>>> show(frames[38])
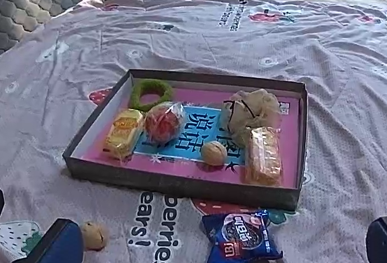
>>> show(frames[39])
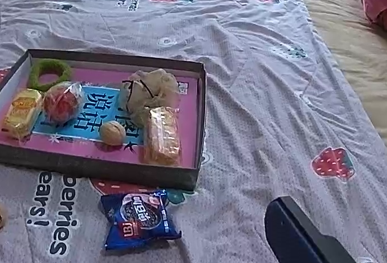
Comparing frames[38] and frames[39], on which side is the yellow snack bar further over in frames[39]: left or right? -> left
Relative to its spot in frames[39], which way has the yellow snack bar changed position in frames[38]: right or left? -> right
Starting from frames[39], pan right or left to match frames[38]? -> left
